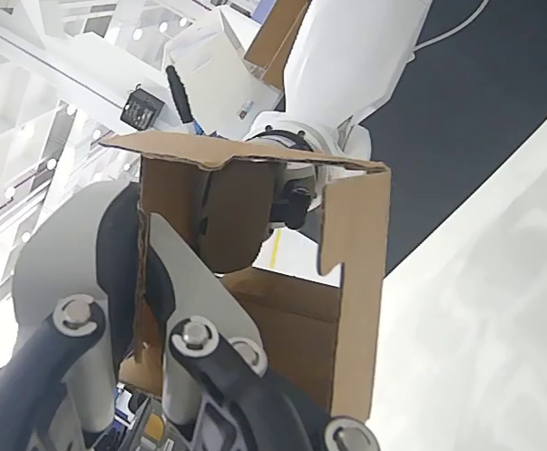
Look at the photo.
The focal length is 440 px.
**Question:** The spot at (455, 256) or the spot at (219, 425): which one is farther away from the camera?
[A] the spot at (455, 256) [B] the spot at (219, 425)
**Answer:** A

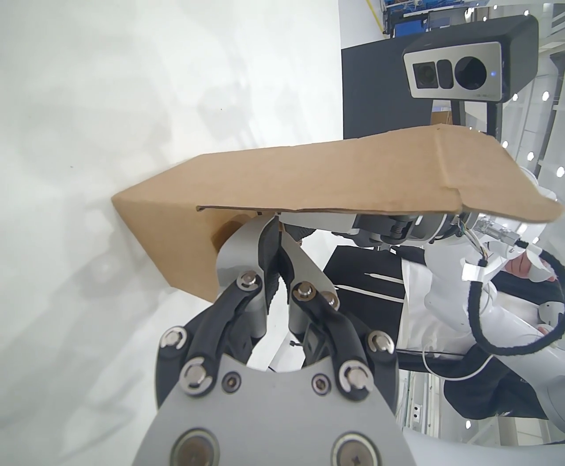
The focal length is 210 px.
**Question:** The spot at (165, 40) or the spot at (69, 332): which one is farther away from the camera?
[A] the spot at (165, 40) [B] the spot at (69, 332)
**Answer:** A

